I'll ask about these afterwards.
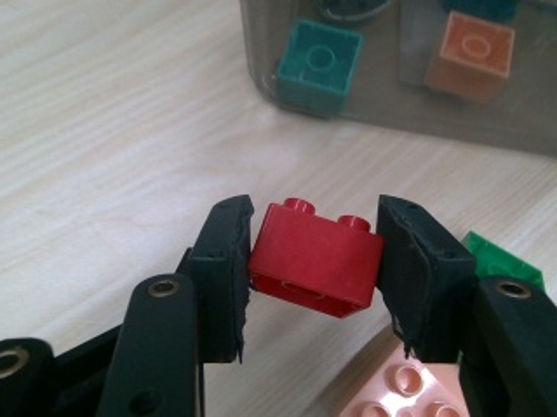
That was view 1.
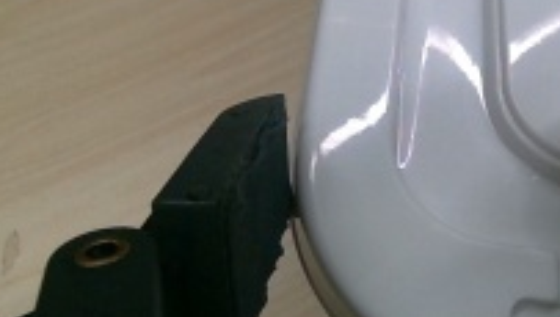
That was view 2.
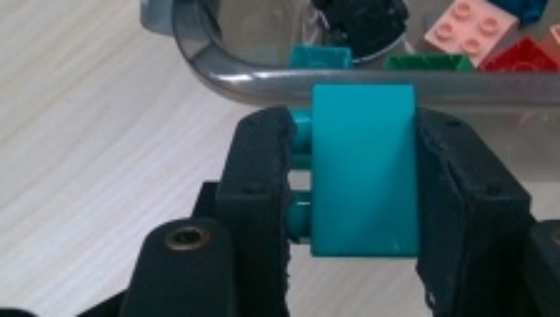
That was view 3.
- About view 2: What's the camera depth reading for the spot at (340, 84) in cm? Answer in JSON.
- {"result_cm": 10.9}
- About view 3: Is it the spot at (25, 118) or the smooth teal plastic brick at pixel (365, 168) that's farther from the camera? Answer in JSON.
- {"result": "spot at (25, 118)"}
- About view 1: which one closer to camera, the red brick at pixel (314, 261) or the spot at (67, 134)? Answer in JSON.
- {"result": "red brick at pixel (314, 261)"}
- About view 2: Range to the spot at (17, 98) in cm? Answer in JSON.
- {"result_cm": 27.7}
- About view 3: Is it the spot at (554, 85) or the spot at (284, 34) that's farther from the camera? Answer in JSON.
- {"result": "spot at (284, 34)"}
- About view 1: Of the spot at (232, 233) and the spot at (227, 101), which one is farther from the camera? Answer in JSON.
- {"result": "spot at (227, 101)"}
